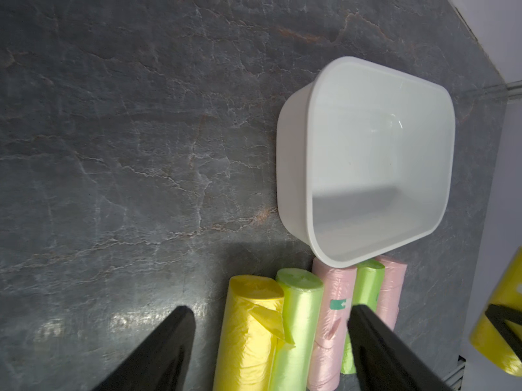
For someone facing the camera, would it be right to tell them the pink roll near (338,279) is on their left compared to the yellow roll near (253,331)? Yes
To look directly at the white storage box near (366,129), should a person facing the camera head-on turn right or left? Left
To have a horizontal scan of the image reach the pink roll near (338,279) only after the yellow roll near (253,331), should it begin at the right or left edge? Left
